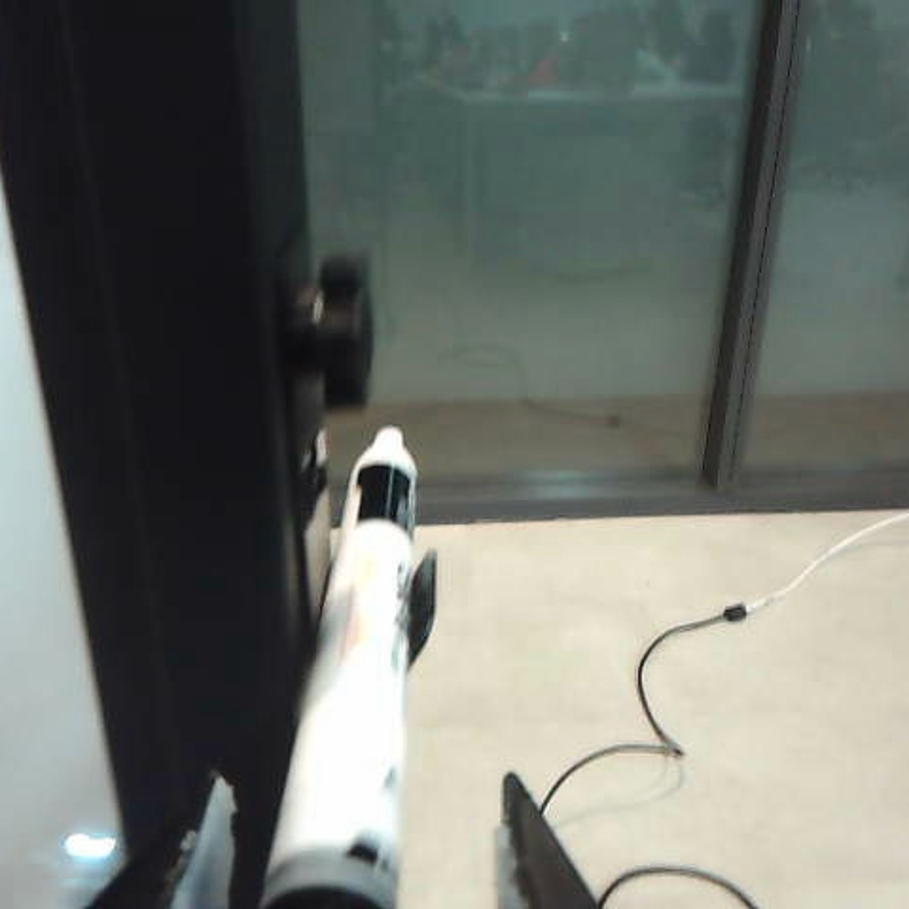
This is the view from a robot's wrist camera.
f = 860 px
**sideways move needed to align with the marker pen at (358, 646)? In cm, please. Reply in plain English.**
My estimate is 0.5 centimeters to the left.

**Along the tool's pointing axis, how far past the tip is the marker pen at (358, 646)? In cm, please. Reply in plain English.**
3.2 centimeters in the pointing direction.

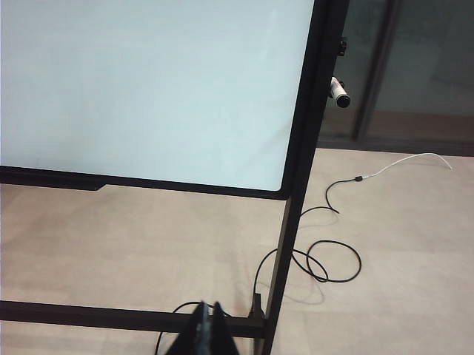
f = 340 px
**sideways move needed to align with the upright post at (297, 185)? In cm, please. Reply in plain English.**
My estimate is 8.5 centimeters to the right.

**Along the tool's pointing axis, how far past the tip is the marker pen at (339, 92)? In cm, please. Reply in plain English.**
33.4 centimeters in the pointing direction.

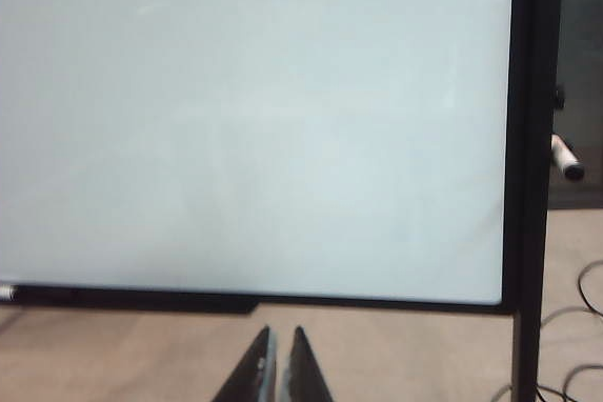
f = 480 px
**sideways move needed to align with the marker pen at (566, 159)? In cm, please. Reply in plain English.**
My estimate is 20.7 centimeters to the right.

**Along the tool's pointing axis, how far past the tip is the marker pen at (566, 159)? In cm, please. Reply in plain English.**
28.7 centimeters in the pointing direction.

